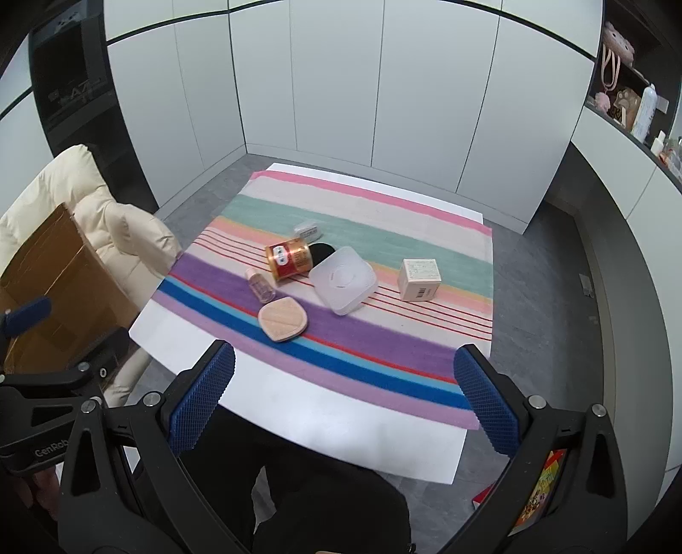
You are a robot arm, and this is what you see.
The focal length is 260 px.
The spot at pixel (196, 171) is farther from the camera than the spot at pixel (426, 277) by 36.7 inches.
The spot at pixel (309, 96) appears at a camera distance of 45.2 inches.
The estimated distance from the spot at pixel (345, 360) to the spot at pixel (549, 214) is 70.0 inches.
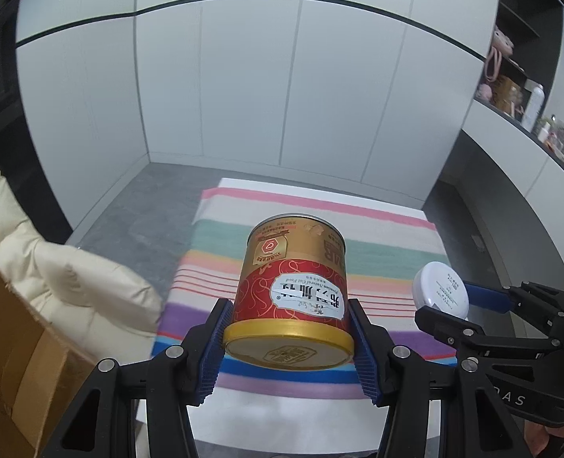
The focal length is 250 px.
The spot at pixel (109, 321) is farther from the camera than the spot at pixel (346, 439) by 4.5 inches.
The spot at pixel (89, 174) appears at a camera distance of 36.4 inches.
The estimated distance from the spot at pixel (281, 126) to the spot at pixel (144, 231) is 33.8 inches.
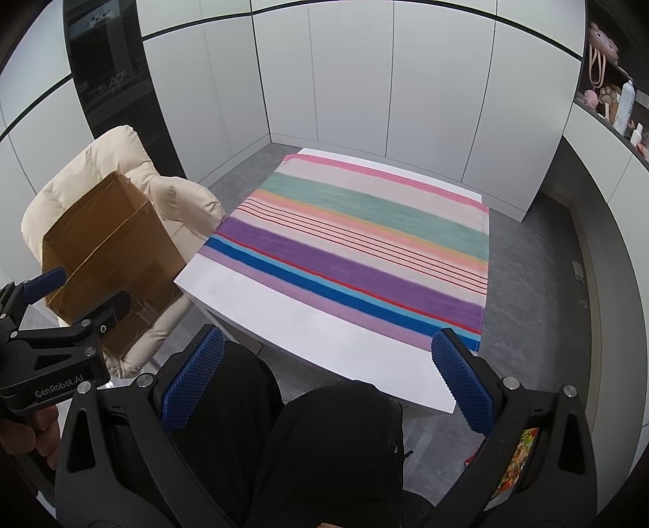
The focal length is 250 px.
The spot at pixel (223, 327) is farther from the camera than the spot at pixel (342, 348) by 8.6 inches.
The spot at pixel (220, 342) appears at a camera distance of 4.1 inches.
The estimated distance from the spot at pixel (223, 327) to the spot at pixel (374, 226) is 17.0 inches.
